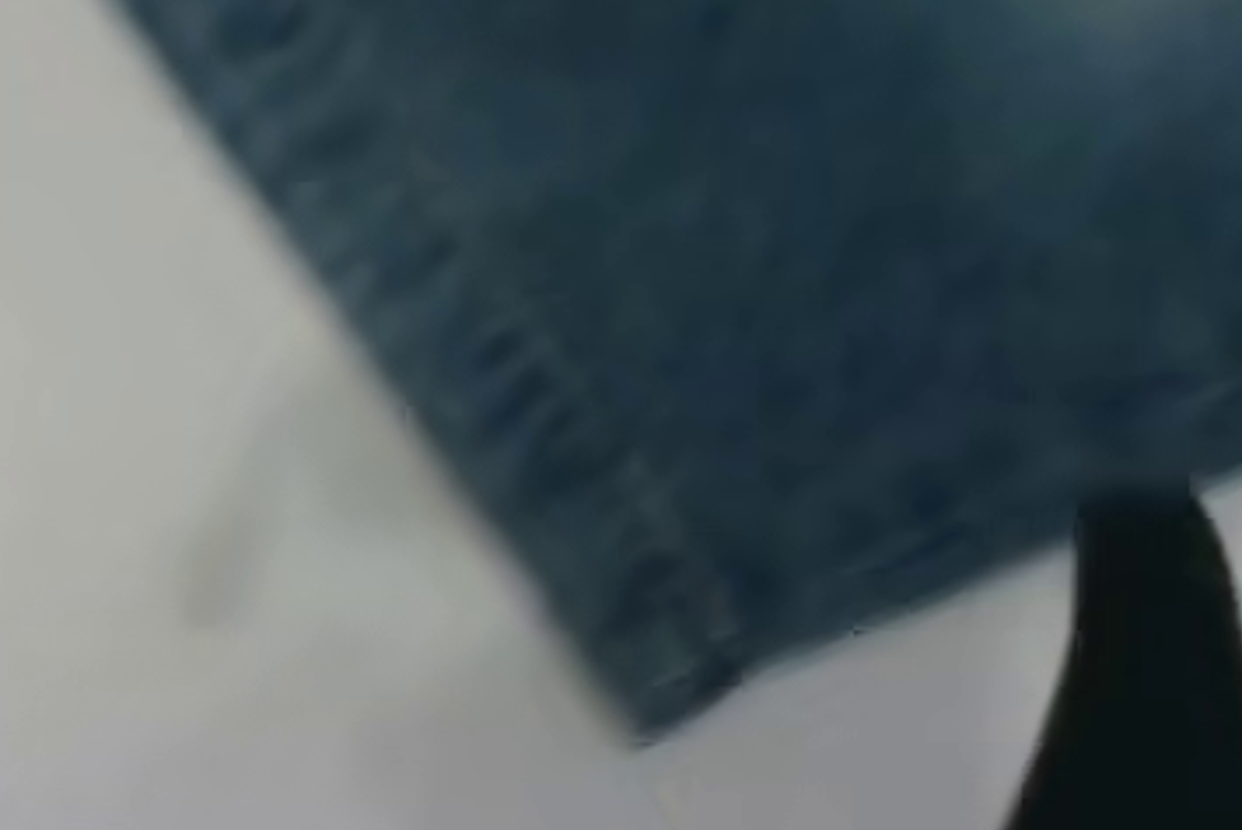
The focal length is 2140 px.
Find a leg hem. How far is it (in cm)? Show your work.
Location: (369, 232)
Endpoints: (270, 208), (392, 126)
Size in pixels = sqrt((392 - 270)**2 + (208 - 126)**2) = 147 px
Actual size ~ 2.0 cm
Depth = focal length * actual size / size in pixels = 2140 * 2.0 / 147 = 29.1 cm
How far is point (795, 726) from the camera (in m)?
0.307
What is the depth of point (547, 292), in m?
0.299
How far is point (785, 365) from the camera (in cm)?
30.1
